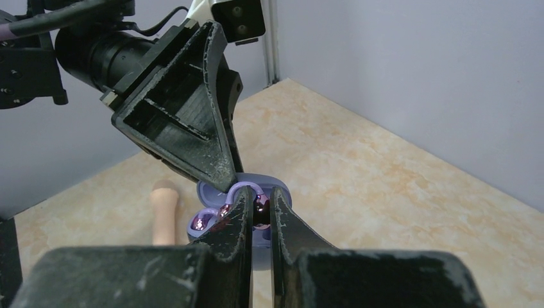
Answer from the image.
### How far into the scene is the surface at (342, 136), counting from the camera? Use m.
0.618 meters

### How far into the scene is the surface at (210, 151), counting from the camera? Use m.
0.173 meters

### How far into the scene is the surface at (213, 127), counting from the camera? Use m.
0.179 meters

